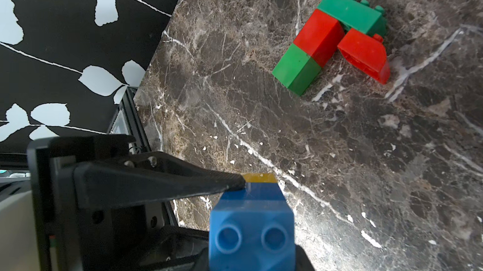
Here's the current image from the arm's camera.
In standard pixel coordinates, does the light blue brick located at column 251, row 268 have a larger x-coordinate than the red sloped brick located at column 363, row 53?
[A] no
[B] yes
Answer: [A]
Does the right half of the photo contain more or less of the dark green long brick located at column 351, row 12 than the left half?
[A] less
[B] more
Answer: [B]
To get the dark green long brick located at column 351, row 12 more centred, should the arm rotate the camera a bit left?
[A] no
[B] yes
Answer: [A]
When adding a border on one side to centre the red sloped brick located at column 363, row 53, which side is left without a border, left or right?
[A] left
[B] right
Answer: [A]
